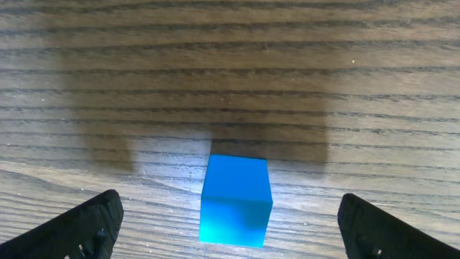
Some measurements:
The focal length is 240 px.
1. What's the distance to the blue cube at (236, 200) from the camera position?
Roughly 8.5 cm.
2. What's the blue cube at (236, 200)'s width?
About 2.6 cm, judging by the image.
